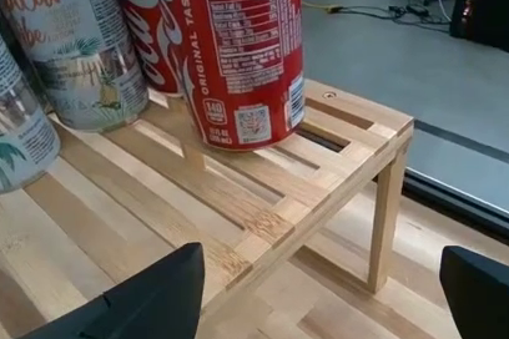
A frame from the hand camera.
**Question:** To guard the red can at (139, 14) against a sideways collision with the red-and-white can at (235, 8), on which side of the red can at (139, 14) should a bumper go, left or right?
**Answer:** Right

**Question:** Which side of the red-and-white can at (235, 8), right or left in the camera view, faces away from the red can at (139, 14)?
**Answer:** Right

